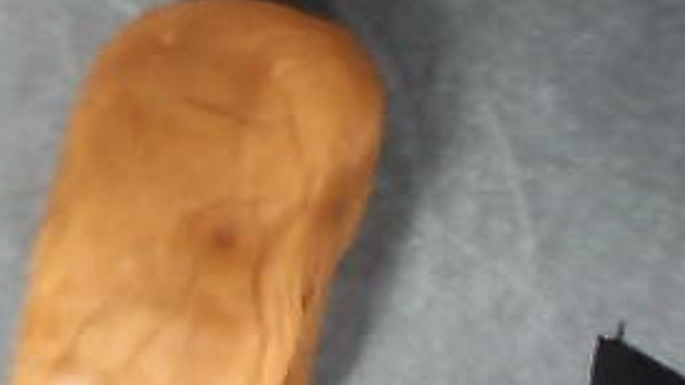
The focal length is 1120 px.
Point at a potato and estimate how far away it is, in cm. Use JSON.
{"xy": [198, 268], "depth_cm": 16.3}
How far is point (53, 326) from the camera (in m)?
0.170
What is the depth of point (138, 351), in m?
0.166
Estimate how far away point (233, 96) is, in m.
0.163
